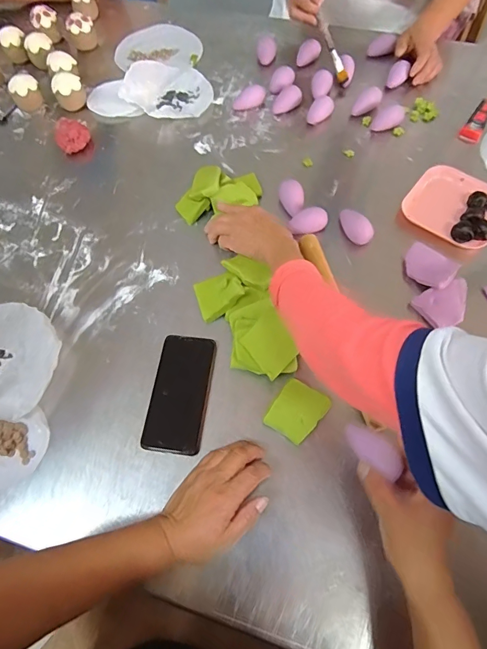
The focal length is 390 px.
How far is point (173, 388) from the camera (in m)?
0.51
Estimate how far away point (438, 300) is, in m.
0.55
